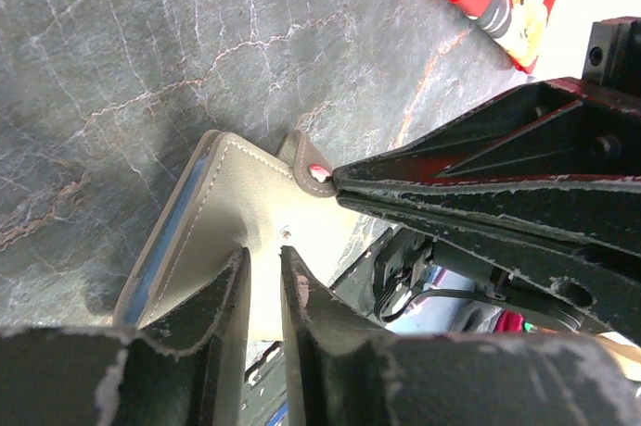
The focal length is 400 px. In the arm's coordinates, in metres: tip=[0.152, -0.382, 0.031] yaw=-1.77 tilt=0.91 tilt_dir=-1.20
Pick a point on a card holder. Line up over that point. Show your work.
Card holder: pixel (249, 201)
Spot straight below the gripper: (220, 234)
Error right in the picture ≈ -0.001 m
Error up in the picture ≈ 0.020 m
Picture right, in the arm's axes = (cos(yaw), sin(yaw)) = (cos(-1.77), sin(-1.77)) = (-0.198, -0.980)
Picture up, in the arm's axes = (-sin(yaw), cos(yaw)) = (0.980, -0.198)
Move = error right · picture right + error up · picture up = -0.001 · (-0.198, -0.980) + 0.020 · (0.980, -0.198) = (0.020, -0.003) m
Target = tip + move = (0.152, -0.382) + (0.020, -0.003) = (0.172, -0.385) m
Distance to move = √(0.020² + (-0.003)²) = 0.02022 m
Already lined up (within 0.02 m)? 0.02022 ≥ 0.02, so no
